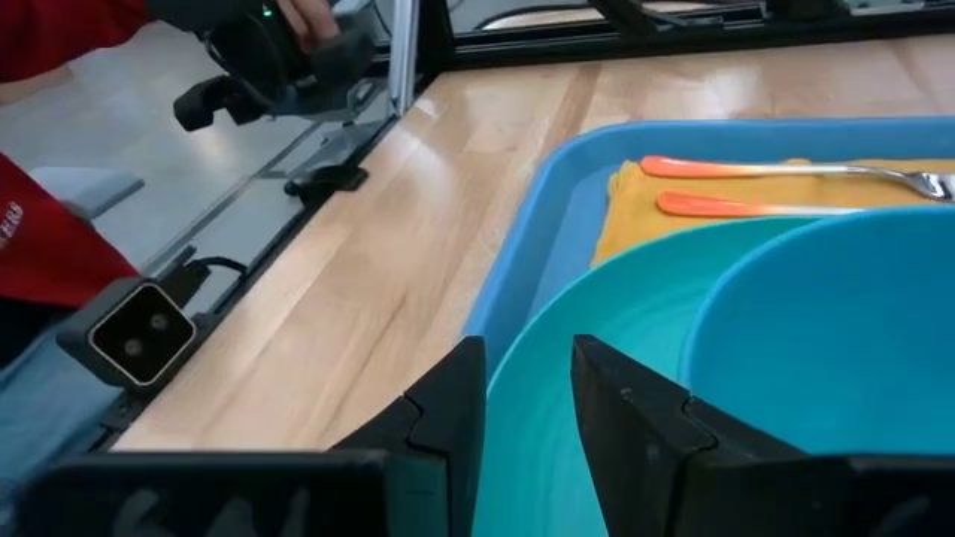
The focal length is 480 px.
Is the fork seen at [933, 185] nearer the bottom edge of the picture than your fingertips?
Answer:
No
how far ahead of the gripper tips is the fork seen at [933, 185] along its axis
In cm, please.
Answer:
Around 15.3 cm
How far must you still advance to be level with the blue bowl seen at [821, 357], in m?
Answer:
Around 0.033 m
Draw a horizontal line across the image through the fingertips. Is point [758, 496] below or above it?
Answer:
Below
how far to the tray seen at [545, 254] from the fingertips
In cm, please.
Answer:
Around 17.4 cm
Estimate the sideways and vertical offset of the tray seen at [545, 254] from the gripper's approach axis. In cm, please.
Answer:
Right: 2.7 cm and down: 3.3 cm
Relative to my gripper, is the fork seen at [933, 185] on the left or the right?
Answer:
Right
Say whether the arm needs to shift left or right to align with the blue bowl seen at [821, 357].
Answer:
Right
